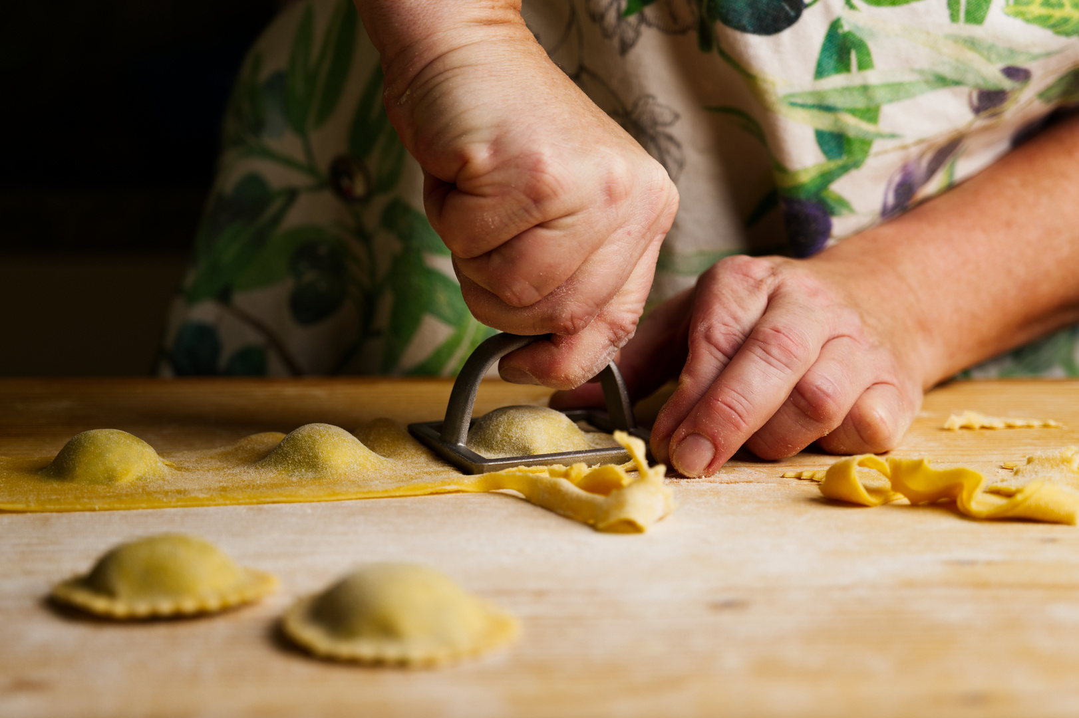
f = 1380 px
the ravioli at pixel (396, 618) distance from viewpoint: 340 mm.
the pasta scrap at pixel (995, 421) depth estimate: 532 mm.
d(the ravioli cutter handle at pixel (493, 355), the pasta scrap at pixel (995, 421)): 203 mm.
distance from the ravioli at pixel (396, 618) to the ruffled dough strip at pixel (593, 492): 111 mm.
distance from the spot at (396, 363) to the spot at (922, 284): 248 mm.
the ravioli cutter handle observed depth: 468 mm.
